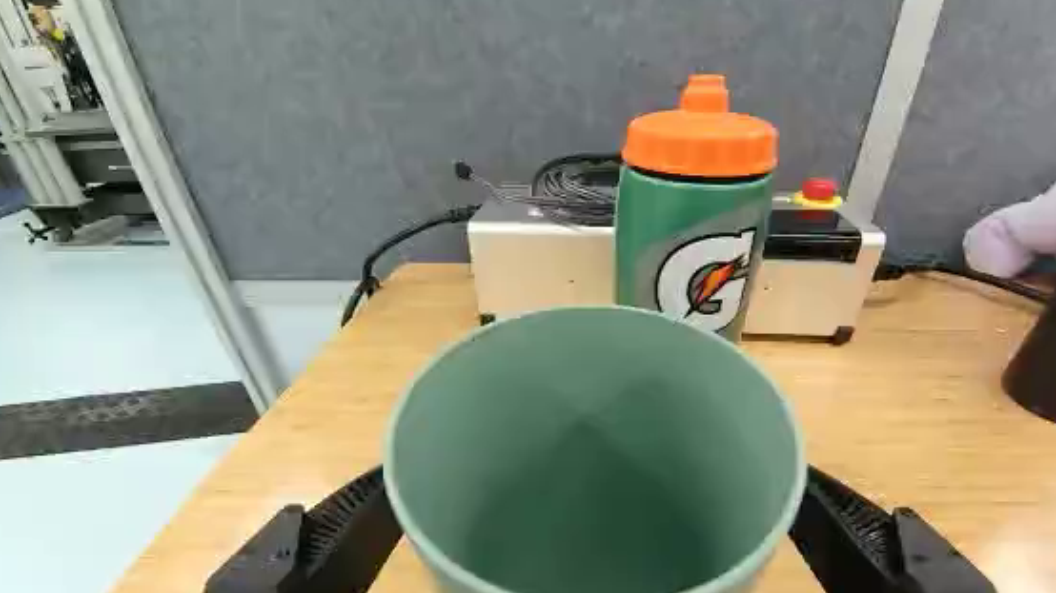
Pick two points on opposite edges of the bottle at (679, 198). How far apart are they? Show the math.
Actual size ≈ 6.9 cm
Opposite edges: (618, 186), (766, 215)
Apparent size = √((766 − 618)² + (215 − 186)²) = 151 px
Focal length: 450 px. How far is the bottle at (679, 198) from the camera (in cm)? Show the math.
Depth = focal length × actual size ÷ apparent size = 450 × 6.9 ÷ 151 = 20.6 cm
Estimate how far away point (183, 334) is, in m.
1.653
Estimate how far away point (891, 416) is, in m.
0.347
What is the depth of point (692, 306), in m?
0.220
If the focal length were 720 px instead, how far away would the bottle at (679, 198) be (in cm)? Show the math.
Depth = focal length × actual size ÷ apparent size = 720 × 6.9 ÷ 151 = 32.9 cm
